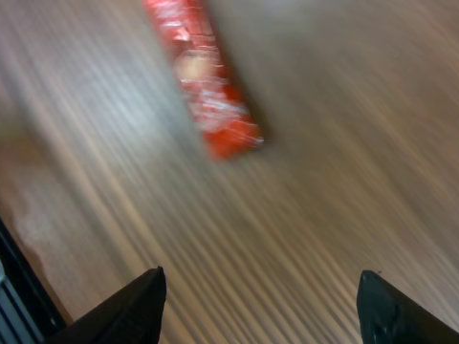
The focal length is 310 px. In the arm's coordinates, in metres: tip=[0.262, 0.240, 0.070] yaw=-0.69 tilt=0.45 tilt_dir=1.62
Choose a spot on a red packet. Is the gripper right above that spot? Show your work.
Red packet: pixel (180, 15)
Going straight down, the gripper lands at: (307, 219)
Offset right in the image ~ -0.072 m
Offset up in the image ~ 0.113 m
Image right, in the arm's axes = (cos(yaw), sin(yaw)) = (cos(-0.69), sin(-0.69)) = (0.771, -0.637)
Image up, in the arm's axes = (-sin(yaw), cos(yaw)) = (0.637, 0.771)
Move = offset right * image right + offset up * image up = -0.072 * (0.771, -0.637) + 0.113 * (0.637, 0.771) = (0.016, 0.133) m
Target = tip + move = (0.262, 0.240) + (0.016, 0.133) = (0.278, 0.373) m
Length of the move = sqrt(0.016**2 + 0.133**2) = 0.134 m
Lined up (within 0.02 m)? 0.134 >= 0.02, so no
